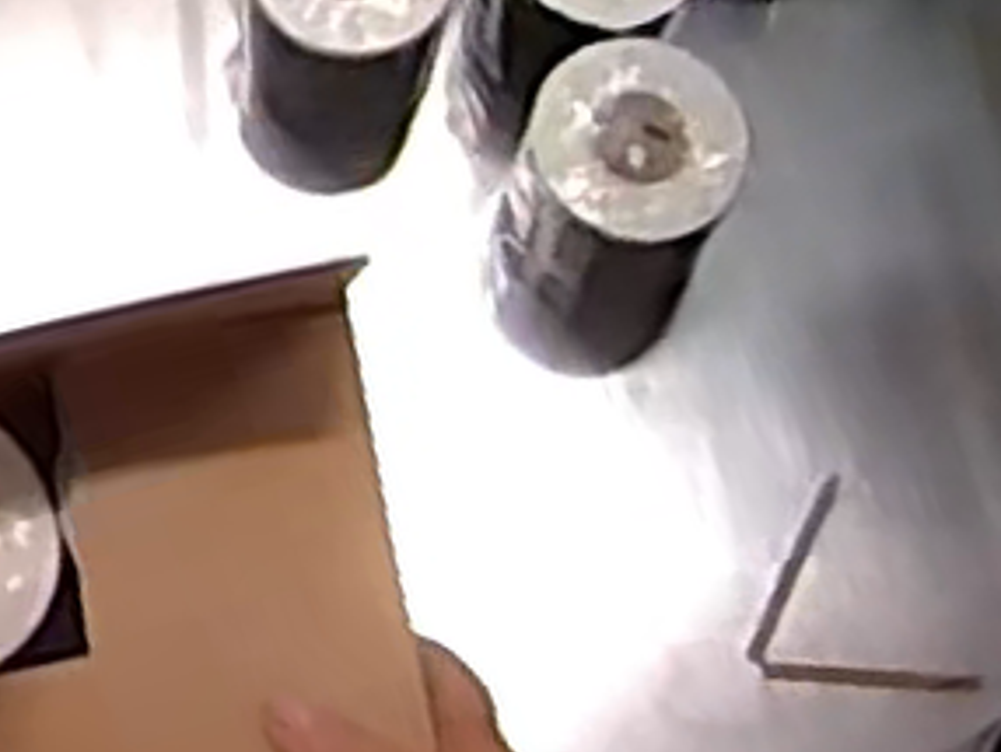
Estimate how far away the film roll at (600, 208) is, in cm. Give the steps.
Edges: (688, 51), (534, 362)
Real span ≈ 17.1 cm
Span in the image = √((688 − 534)² + (362 − 51)²) = 347 px
Focal length ≈ 2190 px
Depth = focal length × real span / span in the image = 2190 × 17.1 / 347 = 107.9 cm
